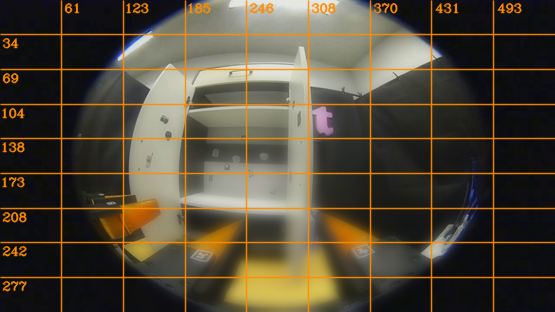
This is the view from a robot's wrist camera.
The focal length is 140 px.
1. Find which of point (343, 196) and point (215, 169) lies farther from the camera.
point (343, 196)
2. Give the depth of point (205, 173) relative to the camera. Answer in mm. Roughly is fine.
759 mm
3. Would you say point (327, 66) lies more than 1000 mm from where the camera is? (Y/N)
Y
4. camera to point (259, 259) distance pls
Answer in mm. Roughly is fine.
528 mm
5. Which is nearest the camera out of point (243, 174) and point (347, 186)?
point (243, 174)
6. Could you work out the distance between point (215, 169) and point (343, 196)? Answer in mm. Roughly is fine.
956 mm
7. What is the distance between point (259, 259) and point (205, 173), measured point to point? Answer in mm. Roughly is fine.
636 mm
